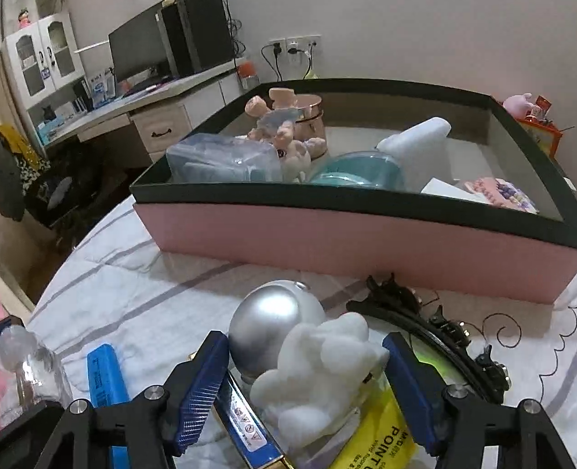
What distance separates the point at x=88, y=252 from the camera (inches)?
8.6 inches
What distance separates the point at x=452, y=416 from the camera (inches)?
2.3 inches
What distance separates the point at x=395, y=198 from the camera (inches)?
4.5 inches
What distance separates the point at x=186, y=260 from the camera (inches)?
7.4 inches
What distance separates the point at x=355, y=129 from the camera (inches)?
11.6 inches
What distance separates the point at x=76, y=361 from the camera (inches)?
5.3 inches
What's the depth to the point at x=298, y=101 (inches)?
9.0 inches
